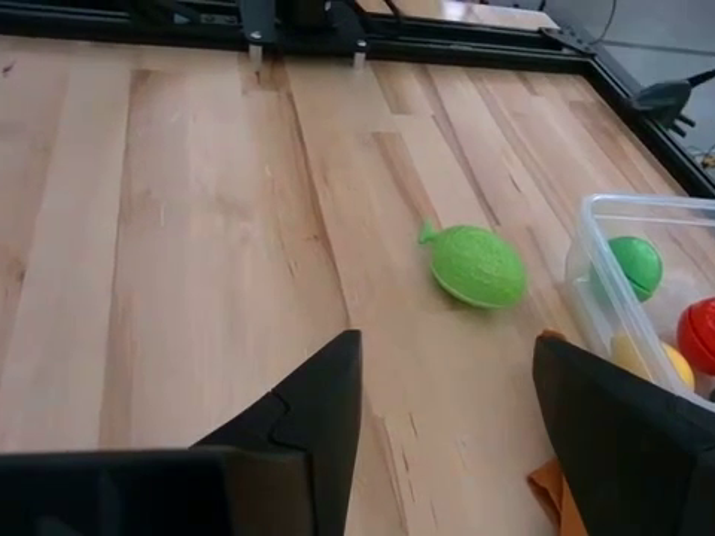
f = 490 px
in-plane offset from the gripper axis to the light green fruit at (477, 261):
41 millimetres right, 49 millimetres down
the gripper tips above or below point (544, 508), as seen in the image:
above
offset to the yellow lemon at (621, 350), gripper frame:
130 millimetres right, 97 millimetres down, 172 millimetres forward
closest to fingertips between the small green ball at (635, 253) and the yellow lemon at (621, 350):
the yellow lemon
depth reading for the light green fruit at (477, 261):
319 millimetres
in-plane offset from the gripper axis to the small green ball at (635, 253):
157 millimetres right, 52 millimetres down
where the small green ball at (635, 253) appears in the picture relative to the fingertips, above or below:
above
